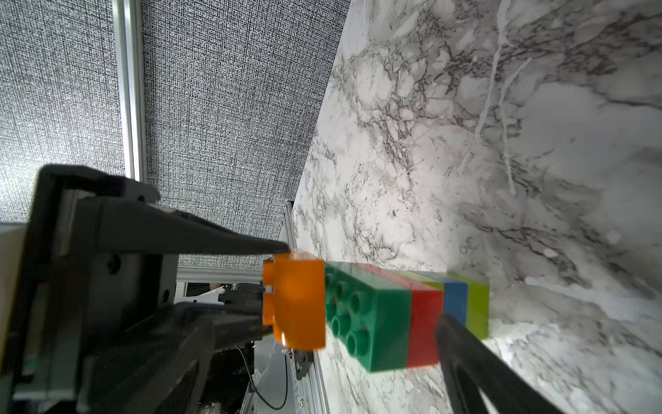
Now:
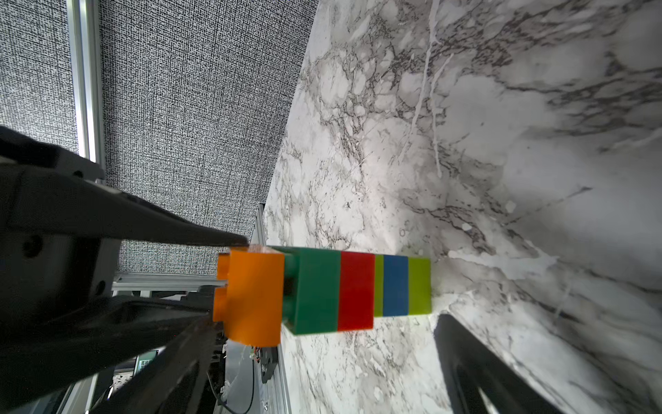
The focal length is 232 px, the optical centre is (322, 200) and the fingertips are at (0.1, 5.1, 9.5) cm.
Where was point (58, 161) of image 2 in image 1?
[125, 191]
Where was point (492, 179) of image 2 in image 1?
[586, 204]
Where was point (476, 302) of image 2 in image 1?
[564, 337]
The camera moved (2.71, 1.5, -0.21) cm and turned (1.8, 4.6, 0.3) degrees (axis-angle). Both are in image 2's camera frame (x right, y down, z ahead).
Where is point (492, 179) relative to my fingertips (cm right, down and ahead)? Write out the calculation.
In image 1: (586, 204)
Lens distortion: small
Without the rotation = (586, 204) rotated by (-1.8, -4.6, -0.3) degrees = (547, 209)
Parallax in x = 547 - 492 = 55 px
Pixels from centre = 547 - 322 = 225 px
Depth = (focal length · move right - pixels from centre · move ahead) / parallax = (232 · 2.71 - 225 · (-0.21)) / 55 = (628.72 - (-47.25)) / 55 = 675.97 / 55 = 12.3 cm
Right of the camera = (x - centre x) · depth / focal length = (492 - 322) · 12.3 / 232 = 9.0 cm
Down from the camera = (y - centre y) · depth / focal length = (179 - 200) · 12.3 / 232 = -1.1 cm
From the fingertips = (right, down, depth) - fingertips = (9.0, -1.1, 12.3) - (0.1, 5.1, 9.5) = (8.9, -6.2, 2.8) cm
Between the fingers? no
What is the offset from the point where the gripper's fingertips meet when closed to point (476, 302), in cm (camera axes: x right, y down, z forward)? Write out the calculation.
In image 1: (564, 337)
Lens distortion: small
Without the rotation = (564, 337) rotated by (-1.8, -4.6, -0.3) degrees = (533, 335)
Parallax in x = 533 - 476 = 57 px
Pixels from centre = 533 - 322 = 211 px
Depth = (focal length · move right - pixels from centre · move ahead) / parallax = (232 · 2.71 - 211 · (-0.21)) / 57 = (628.72 - (-44.31)) / 57 = 673.03 / 57 = 11.8 cm
Right of the camera ≈ 7.9 cm
Down from the camera ≈ 4.9 cm
From the fingertips = (right, down, depth) - fingertips = (7.9, 4.9, 11.8) - (0.1, 5.1, 9.5) = (7.8, -0.2, 2.3) cm
Between the fingers? no
